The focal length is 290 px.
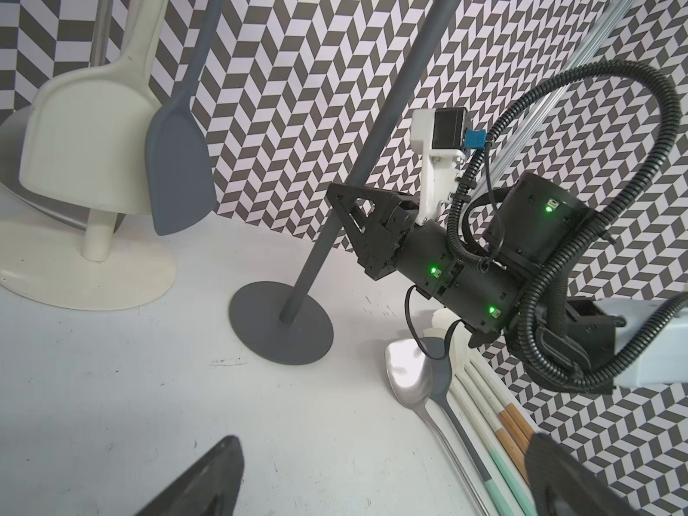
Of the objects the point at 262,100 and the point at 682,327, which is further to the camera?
the point at 262,100

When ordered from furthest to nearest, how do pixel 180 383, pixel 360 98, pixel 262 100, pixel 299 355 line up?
pixel 360 98 > pixel 262 100 > pixel 299 355 > pixel 180 383

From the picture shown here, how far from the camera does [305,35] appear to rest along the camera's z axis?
1.475 ft

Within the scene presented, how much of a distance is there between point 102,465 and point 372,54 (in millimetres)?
582

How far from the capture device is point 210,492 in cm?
7.6

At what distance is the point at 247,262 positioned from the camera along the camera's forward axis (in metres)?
0.481

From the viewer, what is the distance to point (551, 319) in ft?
0.685

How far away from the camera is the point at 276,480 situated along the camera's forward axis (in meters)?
0.250

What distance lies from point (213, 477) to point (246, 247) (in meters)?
0.456

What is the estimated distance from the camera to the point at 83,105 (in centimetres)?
22.7

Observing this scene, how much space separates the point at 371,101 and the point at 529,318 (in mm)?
469

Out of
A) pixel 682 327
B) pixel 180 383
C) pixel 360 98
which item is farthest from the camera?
pixel 360 98

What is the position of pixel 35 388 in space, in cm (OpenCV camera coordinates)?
(-22.4, 9.0, 22.7)

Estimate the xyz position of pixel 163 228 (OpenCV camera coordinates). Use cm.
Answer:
(-15.5, -2.3, 26.7)

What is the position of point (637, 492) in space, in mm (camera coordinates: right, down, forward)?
(552, 412, 469)

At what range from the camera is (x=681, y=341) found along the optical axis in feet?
0.623

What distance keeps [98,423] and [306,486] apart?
0.566ft

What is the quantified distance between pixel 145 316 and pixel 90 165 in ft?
0.472

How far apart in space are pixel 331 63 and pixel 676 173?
0.678 m

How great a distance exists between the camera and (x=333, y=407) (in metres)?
0.340

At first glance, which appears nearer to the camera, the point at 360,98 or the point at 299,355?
the point at 299,355

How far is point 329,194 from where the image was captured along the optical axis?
30.9cm

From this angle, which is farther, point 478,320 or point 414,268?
point 414,268
